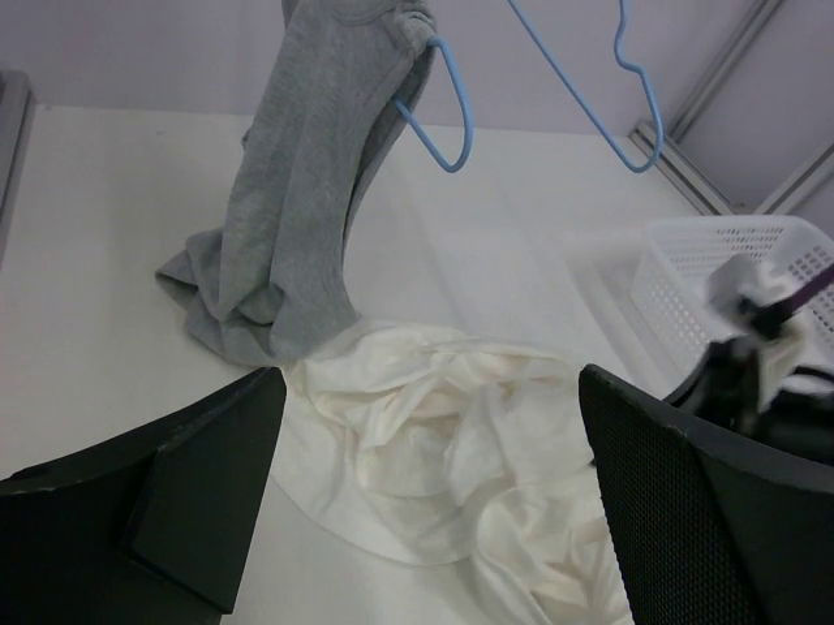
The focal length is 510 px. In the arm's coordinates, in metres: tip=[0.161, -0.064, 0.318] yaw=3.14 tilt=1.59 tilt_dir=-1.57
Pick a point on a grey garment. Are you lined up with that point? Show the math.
Grey garment: at (258, 283)
Spot straight below the gripper: (321, 603)
Offset right in the image: about -0.095 m
Offset up in the image: about 0.233 m
Image right, in the arm's axes = (cos(yaw), sin(yaw)) = (cos(3.14), sin(3.14)) = (-1.000, 0.002)
Image up, in the arm's axes = (-sin(yaw), cos(yaw)) = (-0.002, -1.000)
Move = offset right * image right + offset up * image up = -0.095 * (-1.000, 0.002) + 0.233 * (-0.002, -1.000) = (0.095, -0.233) m
New position = tip + move = (0.161, -0.064) + (0.095, -0.233) = (0.256, -0.297) m
Length of the move = sqrt(0.095^2 + (-0.233)^2) = 0.252 m
Lined up (within 0.02 m)? 0.252 >= 0.02, so no
